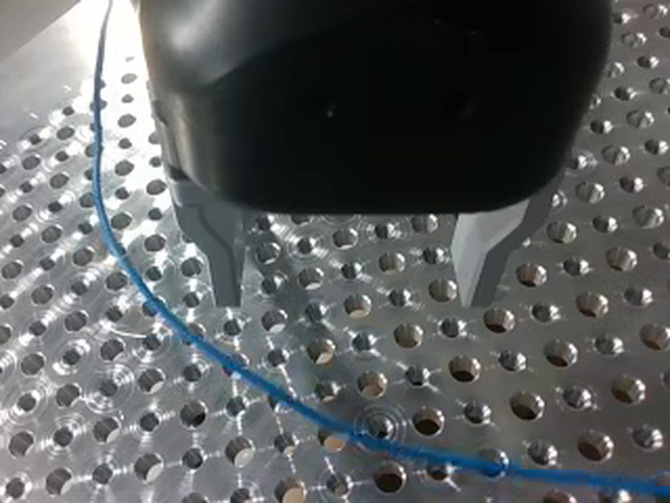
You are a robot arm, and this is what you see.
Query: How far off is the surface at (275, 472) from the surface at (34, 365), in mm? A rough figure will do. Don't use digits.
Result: ninety-six millimetres
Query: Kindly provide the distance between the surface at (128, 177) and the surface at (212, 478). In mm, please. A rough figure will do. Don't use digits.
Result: one hundred thirty-four millimetres
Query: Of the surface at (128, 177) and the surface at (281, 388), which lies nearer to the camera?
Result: the surface at (281, 388)
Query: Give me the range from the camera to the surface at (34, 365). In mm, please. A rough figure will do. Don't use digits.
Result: two hundred seventeen millimetres
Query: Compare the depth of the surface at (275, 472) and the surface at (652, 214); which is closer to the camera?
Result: the surface at (275, 472)
